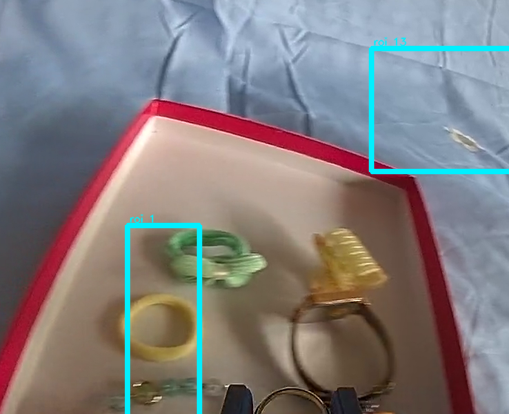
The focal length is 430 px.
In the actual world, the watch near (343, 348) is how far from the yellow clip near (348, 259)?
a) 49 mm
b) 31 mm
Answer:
a
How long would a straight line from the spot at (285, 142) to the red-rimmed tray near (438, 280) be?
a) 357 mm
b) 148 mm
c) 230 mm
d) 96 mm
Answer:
b
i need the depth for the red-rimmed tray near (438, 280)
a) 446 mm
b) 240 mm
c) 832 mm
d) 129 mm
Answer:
b
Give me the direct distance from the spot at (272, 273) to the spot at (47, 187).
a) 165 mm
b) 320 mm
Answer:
a
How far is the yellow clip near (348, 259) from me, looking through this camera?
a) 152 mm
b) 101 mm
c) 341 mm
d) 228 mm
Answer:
d
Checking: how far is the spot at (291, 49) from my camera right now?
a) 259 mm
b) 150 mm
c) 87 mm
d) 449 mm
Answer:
d
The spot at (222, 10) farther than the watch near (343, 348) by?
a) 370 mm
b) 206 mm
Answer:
b
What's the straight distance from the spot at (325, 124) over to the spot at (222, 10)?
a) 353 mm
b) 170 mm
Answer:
b
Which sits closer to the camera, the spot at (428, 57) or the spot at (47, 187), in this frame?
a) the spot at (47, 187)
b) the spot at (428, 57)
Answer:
a
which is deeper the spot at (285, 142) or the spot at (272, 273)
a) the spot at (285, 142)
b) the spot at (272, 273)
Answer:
a
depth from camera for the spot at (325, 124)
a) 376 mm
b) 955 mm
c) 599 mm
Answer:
a
